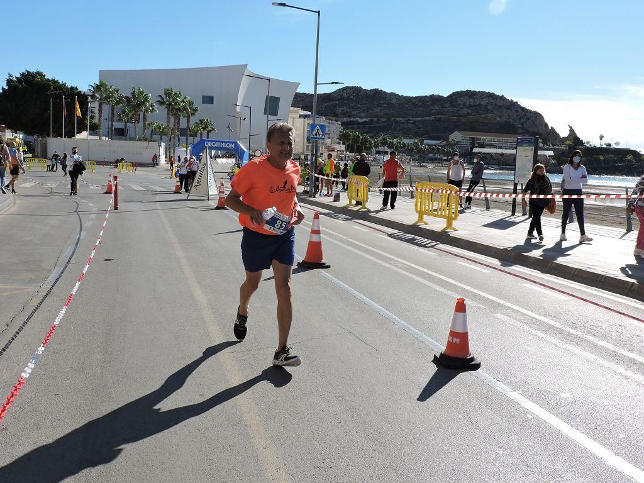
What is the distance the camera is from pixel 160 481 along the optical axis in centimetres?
306

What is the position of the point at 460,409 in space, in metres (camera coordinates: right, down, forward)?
(0.97, 1.18, 4.11)

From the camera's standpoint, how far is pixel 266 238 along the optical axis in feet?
16.0

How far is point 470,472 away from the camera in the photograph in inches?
128

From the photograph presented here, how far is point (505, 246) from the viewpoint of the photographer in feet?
39.2

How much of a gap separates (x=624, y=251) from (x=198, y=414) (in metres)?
10.5

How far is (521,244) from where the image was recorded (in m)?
12.4

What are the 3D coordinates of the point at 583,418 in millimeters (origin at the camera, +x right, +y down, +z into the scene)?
(1806, 1221, 4031)

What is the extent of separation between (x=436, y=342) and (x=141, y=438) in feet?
10.1

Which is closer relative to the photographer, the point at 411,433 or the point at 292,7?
the point at 411,433

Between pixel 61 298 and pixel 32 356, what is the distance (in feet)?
7.27

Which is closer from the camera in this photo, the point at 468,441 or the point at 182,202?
the point at 468,441

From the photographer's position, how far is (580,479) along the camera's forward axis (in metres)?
3.21

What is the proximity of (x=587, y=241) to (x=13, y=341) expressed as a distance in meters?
11.5

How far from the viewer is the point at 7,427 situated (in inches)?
141

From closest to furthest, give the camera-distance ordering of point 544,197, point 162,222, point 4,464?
point 4,464 → point 544,197 → point 162,222

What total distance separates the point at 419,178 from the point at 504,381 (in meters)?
44.6

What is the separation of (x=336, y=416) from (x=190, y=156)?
26.5m

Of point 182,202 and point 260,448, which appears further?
point 182,202

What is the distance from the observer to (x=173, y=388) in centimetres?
431

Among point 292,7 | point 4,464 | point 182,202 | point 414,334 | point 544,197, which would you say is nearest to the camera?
point 4,464

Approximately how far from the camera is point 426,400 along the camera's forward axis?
425cm

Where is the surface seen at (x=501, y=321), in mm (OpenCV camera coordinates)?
(2006, 896, 6531)
